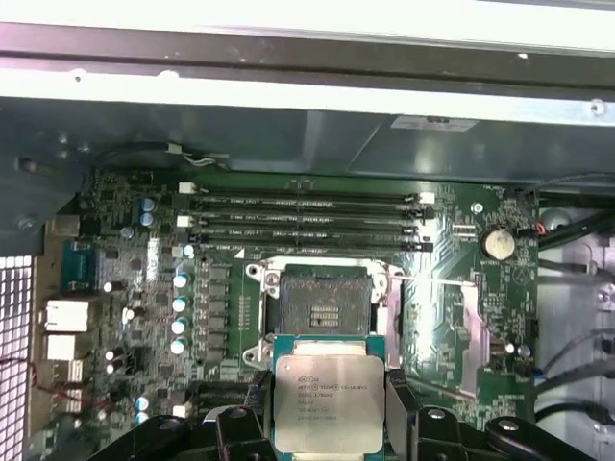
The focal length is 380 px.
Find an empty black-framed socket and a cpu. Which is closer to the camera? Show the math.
Empty black-framed socket: at (325, 304), depth ≈ 24.5 cm
Cpu: at (327, 388), depth ≈ 14.8 cm
Depths: 14.8 < 24.5
Closer to the camera: cpu
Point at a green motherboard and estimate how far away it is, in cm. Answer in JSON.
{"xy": [126, 279], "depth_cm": 24.3}
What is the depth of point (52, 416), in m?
0.22
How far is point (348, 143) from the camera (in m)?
0.17
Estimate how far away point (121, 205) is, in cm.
24.4
